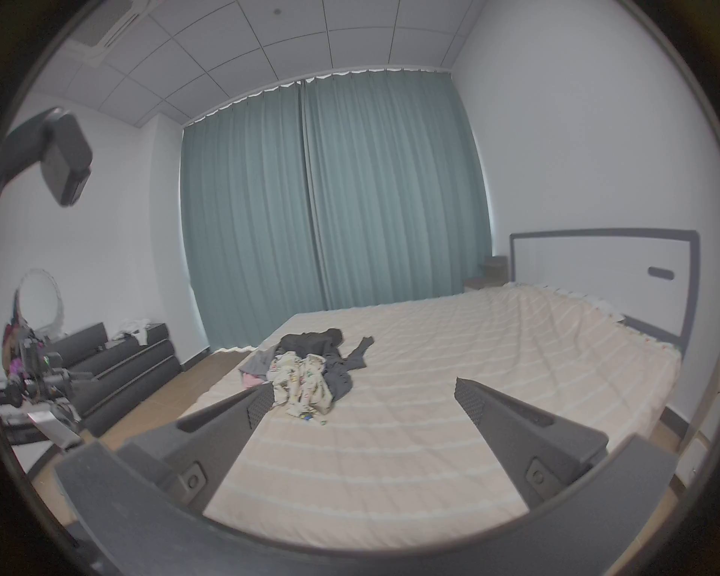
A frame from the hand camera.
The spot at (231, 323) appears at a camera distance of 75.7 inches.
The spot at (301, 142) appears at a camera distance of 61.1 inches.
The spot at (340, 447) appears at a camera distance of 14.8 inches.
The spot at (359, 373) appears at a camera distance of 26.7 inches.
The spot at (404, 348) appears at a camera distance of 32.0 inches.
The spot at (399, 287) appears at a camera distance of 71.0 inches.
